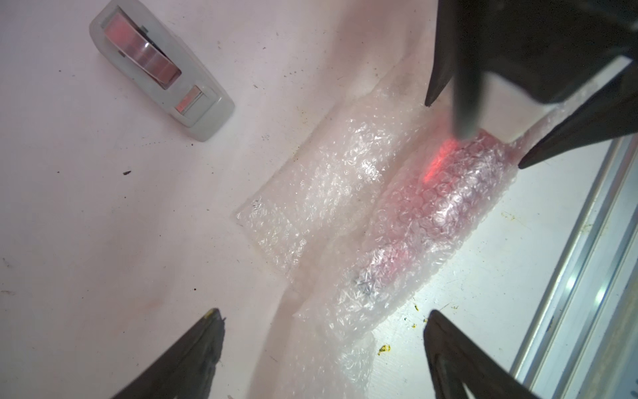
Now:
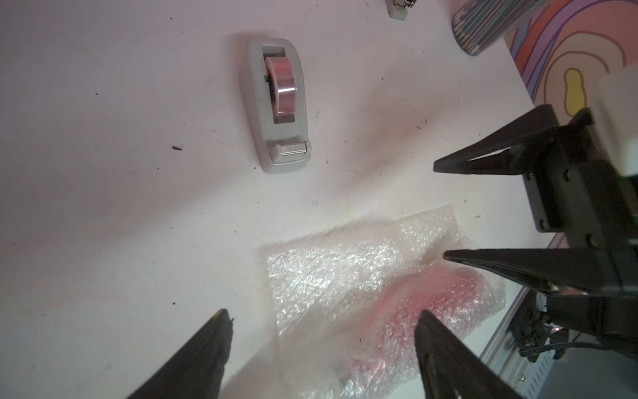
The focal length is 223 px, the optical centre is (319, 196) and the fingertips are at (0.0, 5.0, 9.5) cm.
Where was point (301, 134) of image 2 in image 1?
[194, 81]
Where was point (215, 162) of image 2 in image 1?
[159, 162]
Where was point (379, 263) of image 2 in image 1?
[365, 152]
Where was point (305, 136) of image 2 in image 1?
[202, 79]
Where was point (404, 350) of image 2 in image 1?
[422, 223]
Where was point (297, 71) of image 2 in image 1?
[148, 19]
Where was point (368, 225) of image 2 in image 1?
[336, 119]
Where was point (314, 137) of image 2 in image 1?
[226, 71]
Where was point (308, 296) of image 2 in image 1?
[300, 226]
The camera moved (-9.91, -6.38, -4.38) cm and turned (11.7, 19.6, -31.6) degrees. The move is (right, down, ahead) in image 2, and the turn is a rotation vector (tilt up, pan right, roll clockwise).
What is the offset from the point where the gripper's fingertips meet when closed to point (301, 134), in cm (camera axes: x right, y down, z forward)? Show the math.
In image 1: (194, 81)
Lens distortion: small
Without the rotation = (194, 81) rotated by (-11.7, -19.6, 31.6) degrees = (181, 42)
Disparity in x = 181 − 301 = -120 px
Pixels from centre = 181 − 319 = -138 px
Depth = (focal length × move right − pixels from centre × move ahead) / disparity = (223 × (-9.91) − (-138) × (-4.38)) / (-120) = (-2209.93 − 604.44) / (-120) = -2814.37 / (-120) = 23.5 cm
Right of the camera ≈ -1.9 cm
Down from the camera ≈ -6.1 cm
Offset = (right, down, depth) − fingertips = (-1.9, -6.1, 23.5) − (0.0, 5.0, 9.5) = (-1.9, -11.1, 14.0) cm
Between the fingers? no
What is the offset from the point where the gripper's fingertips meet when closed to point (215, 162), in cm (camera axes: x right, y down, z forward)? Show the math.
In image 1: (159, 162)
Lens distortion: small
Without the rotation = (159, 162) rotated by (-11.7, -19.6, 31.6) degrees = (70, 76)
Disparity in x = 70 − 215 = -145 px
Pixels from centre = 70 − 319 = -249 px
Depth = (focal length × move right − pixels from centre × move ahead) / disparity = (223 × (-9.91) − (-249) × (-4.38)) / (-145) = (-2209.93 − 1090.62) / (-145) = -3300.55 / (-145) = 22.8 cm
Right of the camera ≈ -10.6 cm
Down from the camera ≈ -3.3 cm
Offset = (right, down, depth) − fingertips = (-10.6, -3.3, 22.8) − (0.0, 5.0, 9.5) = (-10.6, -8.3, 13.3) cm
Between the fingers? no
